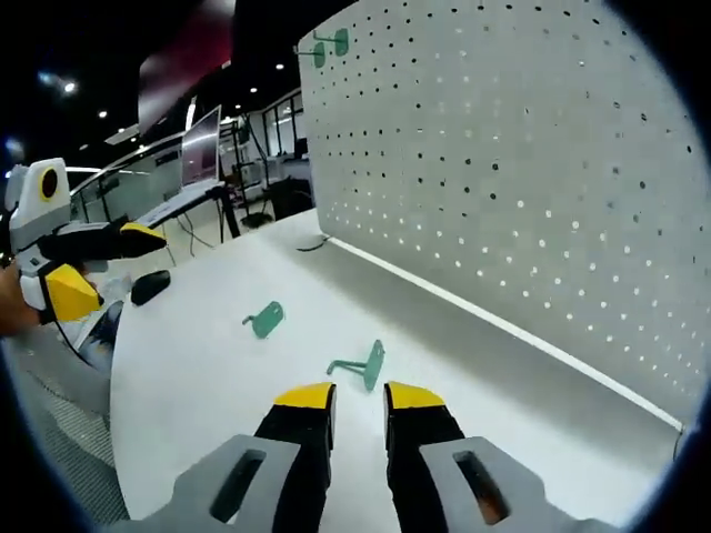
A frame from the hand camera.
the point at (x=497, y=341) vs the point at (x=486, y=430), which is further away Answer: That would be the point at (x=497, y=341).
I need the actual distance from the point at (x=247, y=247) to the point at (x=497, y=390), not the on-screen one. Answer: roughly 0.460 metres
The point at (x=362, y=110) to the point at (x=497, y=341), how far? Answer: About 0.288 metres.
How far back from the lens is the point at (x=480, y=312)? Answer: 0.229 metres or so.
